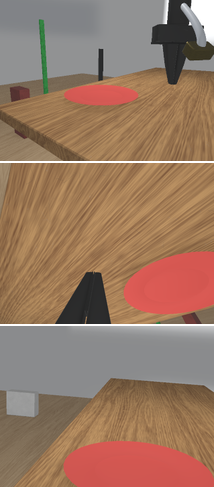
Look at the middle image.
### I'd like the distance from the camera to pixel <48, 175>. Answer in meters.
0.122 meters from the camera.

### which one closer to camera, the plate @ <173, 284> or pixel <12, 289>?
The plate @ <173, 284> is closer.

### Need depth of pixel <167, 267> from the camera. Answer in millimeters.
That's 189 millimeters.

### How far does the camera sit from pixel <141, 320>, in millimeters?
Close to 371 millimeters.

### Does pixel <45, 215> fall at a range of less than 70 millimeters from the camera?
No

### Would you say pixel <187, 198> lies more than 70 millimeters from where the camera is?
Yes

